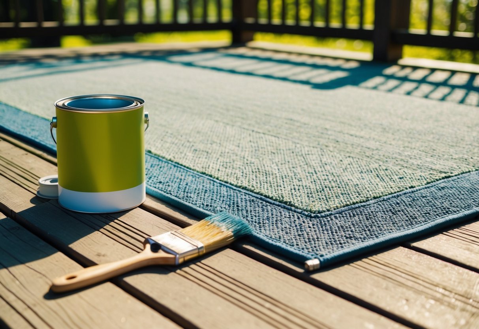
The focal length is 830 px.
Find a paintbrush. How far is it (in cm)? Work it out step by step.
Pixel: (163, 250)
Edge pixels: (51, 289), (245, 221)
Apparent size = sqrt((245 - 51)^2 + (289 - 221)^2) = 206 px
Real size: about 21.7 cm
Distance = focal length * real size / apparent size = 830 * 21.7 / 206 = 87.4 cm
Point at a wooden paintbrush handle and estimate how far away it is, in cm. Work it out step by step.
Pixel: (108, 270)
Edge pixels: (51, 286), (173, 256)
Apparent size = sqrt((173 - 51)^2 + (286 - 256)^2) = 126 px
Real size: about 12.6 cm
Distance = focal length * real size / apparent size = 830 * 12.6 / 126 = 83.0 cm
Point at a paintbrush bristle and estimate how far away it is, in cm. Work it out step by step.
Pixel: (217, 230)
Edge pixels: (180, 231), (249, 225)
Apparent size = sqrt((249 - 180)^2 + (231 - 225)^2) = 69 px
Real size: about 7.6 cm
Distance = focal length * real size / apparent size = 830 * 7.6 / 69 = 91.4 cm
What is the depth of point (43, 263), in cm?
86.7
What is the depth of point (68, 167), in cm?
96.6
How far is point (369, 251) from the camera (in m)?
0.896
